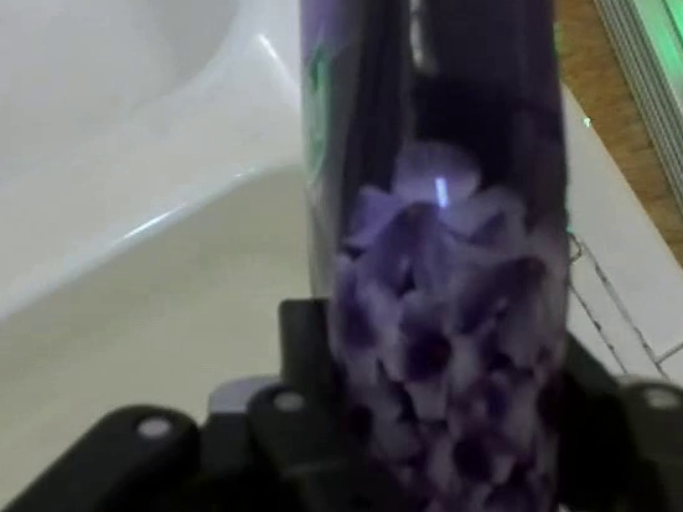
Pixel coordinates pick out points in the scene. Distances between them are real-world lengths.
The distance separating the point at 496,299 and the point at 608,300 is roughly 317 mm.
From the camera's viewpoint, the farther of the point at 608,300 and the point at 439,412 is the point at 608,300.
From where the picture was taken, the point at 575,88 is about 606 mm away.
